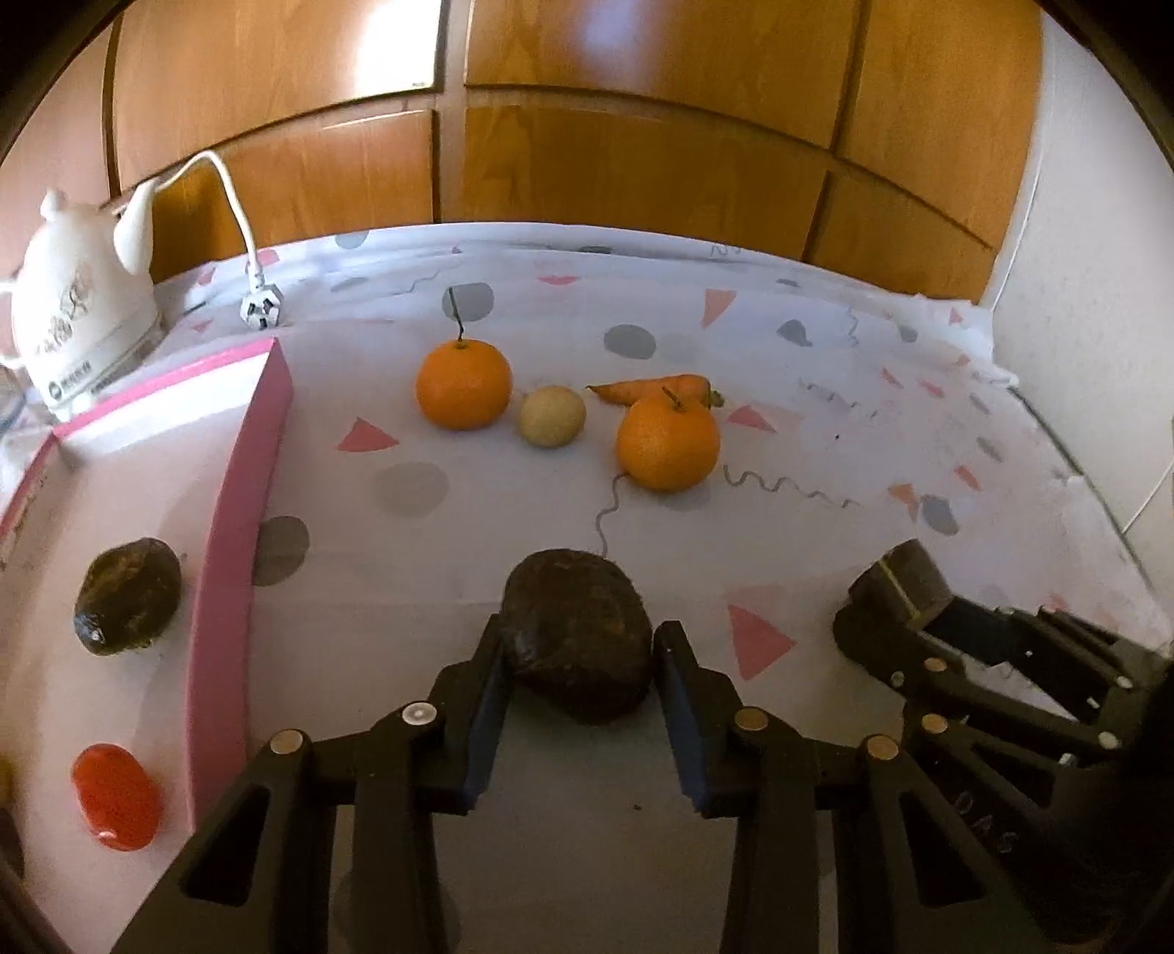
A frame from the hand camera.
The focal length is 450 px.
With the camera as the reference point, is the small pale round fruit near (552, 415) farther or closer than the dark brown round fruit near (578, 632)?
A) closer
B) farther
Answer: B
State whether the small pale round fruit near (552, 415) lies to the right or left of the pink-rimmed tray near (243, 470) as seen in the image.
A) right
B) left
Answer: A
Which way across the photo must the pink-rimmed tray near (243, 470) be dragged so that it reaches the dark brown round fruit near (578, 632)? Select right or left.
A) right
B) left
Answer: A
